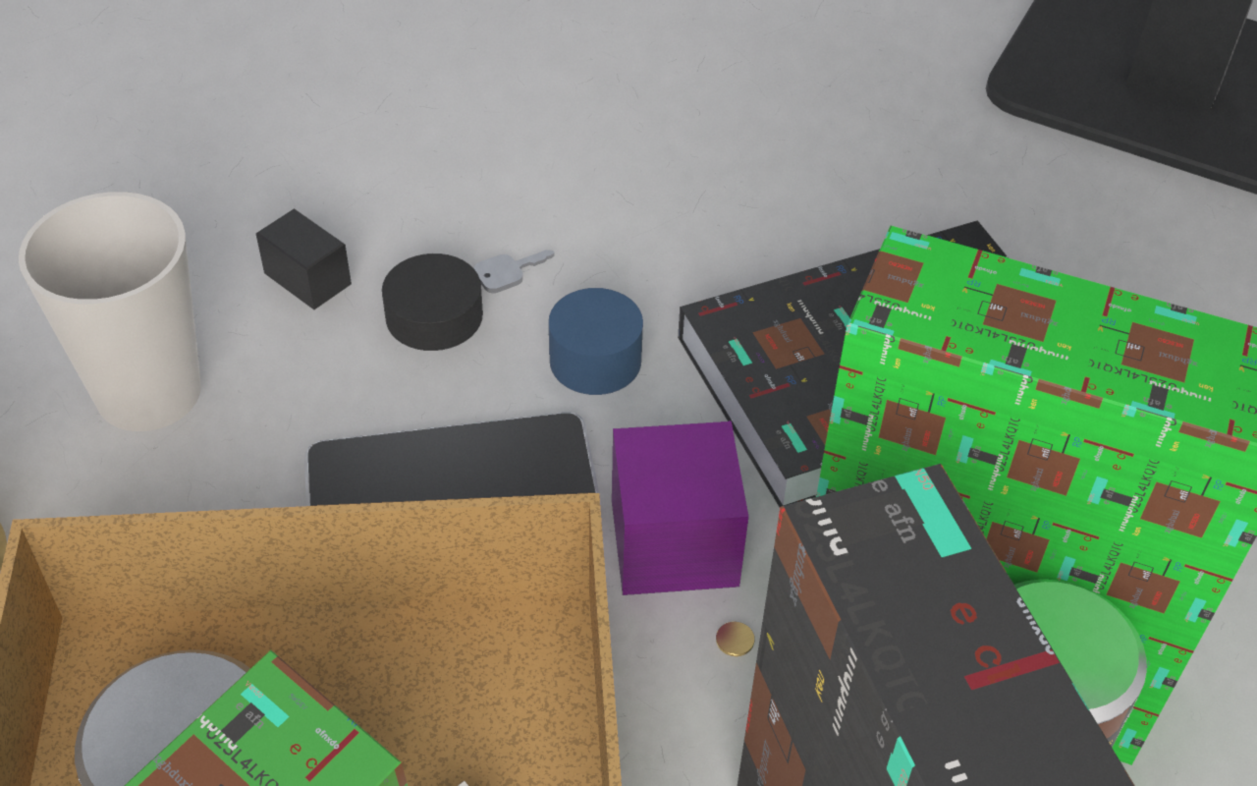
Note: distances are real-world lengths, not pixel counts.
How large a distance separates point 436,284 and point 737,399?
0.183 meters

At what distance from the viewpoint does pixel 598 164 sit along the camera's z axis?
975 millimetres

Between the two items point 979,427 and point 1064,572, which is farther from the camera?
point 1064,572

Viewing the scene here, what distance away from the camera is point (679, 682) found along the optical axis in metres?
0.735

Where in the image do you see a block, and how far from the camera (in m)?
(303,258), 0.867 m

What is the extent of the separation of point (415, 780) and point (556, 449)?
0.194 meters

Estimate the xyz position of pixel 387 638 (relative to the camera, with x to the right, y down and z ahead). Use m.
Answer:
(-0.114, 0.116, 0.744)

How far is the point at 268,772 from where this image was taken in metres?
0.592

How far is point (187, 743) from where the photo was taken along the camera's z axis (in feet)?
1.965

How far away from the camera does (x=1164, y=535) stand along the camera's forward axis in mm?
597

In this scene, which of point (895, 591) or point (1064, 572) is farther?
point (1064, 572)

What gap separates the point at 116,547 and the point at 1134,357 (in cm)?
44.5

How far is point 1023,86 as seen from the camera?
3.342 feet

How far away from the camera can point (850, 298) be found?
2.841 feet

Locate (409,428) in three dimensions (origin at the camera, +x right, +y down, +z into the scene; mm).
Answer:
(-116, 19, 832)

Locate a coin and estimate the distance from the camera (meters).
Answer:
(735,639), 0.748 meters

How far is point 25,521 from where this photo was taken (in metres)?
0.695

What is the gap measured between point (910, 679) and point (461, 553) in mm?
293

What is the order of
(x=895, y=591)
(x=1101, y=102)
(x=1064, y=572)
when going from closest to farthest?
(x=895, y=591)
(x=1064, y=572)
(x=1101, y=102)
